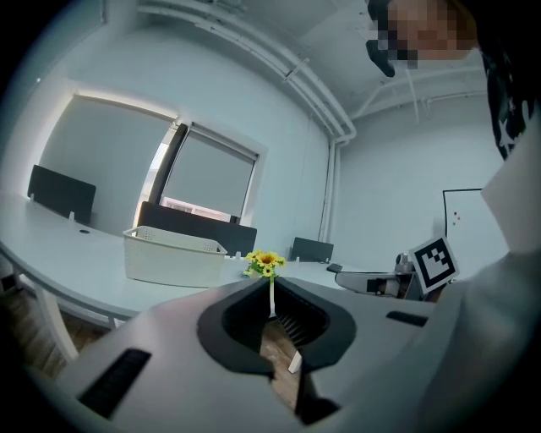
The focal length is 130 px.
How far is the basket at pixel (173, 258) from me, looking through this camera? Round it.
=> 0.33 metres.
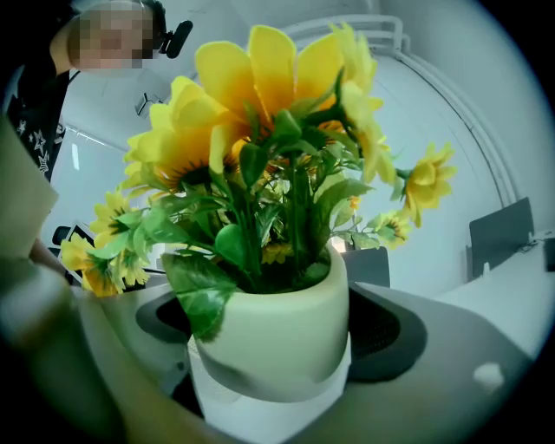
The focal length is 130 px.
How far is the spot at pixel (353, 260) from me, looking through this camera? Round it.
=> 0.41 metres.
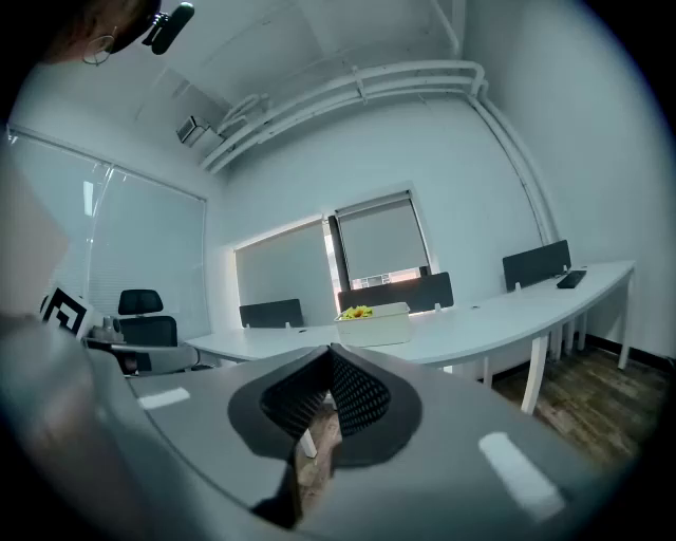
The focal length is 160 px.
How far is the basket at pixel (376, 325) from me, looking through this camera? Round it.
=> 0.67 metres.
